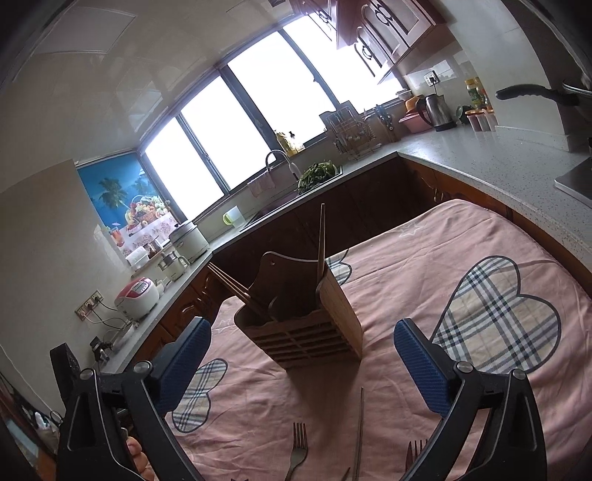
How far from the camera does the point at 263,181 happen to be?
1838mm

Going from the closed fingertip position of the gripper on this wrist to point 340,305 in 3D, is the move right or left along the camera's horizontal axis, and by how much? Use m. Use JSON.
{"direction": "right", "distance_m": 0.053}

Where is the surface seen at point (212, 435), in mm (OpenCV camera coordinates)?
(-153, 314, 277)

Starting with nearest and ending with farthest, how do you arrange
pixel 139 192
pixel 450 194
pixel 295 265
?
pixel 295 265 < pixel 450 194 < pixel 139 192

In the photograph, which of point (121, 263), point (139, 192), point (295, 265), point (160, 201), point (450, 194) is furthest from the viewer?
point (160, 201)

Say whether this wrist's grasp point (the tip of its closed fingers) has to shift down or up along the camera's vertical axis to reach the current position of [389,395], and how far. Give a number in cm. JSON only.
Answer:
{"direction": "down", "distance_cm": 13.7}

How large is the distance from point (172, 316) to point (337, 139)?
60.85 inches

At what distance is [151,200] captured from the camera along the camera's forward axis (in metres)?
2.017

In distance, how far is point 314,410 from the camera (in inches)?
10.21

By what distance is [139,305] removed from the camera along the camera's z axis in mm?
1088

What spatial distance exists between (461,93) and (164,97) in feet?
7.842

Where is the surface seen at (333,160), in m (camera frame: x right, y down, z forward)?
(0.255, -0.725, 1.655)

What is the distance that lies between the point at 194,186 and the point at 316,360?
2360mm

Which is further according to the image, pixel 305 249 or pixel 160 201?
pixel 160 201

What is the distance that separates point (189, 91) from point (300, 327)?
244.0 cm

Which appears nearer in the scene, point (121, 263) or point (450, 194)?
point (450, 194)

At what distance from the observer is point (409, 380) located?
8.88 inches

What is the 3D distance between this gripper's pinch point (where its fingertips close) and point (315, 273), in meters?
0.181

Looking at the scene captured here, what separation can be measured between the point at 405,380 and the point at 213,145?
7.675 ft

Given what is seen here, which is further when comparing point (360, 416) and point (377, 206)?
point (377, 206)

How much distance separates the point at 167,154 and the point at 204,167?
0.531 metres

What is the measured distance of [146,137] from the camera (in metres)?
1.875

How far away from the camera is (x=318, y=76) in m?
1.515

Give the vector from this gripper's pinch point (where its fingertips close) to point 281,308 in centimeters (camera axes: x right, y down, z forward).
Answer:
(-2.8, 3.5, 16.7)

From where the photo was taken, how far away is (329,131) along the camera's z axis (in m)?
1.441

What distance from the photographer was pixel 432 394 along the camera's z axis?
0.064 meters

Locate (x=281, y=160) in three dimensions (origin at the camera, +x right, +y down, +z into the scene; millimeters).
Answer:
(-163, -763, 1743)
